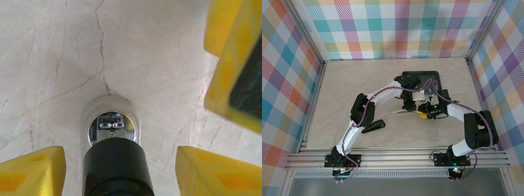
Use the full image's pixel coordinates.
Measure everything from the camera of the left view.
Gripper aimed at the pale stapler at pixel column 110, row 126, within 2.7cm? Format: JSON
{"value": true}

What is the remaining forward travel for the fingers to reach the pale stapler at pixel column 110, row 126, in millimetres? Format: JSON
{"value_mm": 36}

